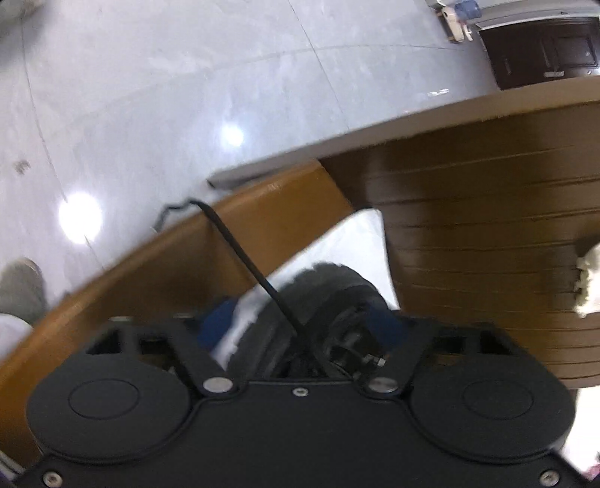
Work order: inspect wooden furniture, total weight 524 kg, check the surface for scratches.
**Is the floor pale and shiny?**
Yes, the floor is pale and shiny.

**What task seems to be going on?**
The gripper seems to be reaching for or handling a dark, ridged round object on a white sheet.

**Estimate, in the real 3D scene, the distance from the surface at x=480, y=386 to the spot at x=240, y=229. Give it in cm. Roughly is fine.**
roughly 18 cm

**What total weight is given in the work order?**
524 kg

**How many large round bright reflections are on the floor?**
Two reflections

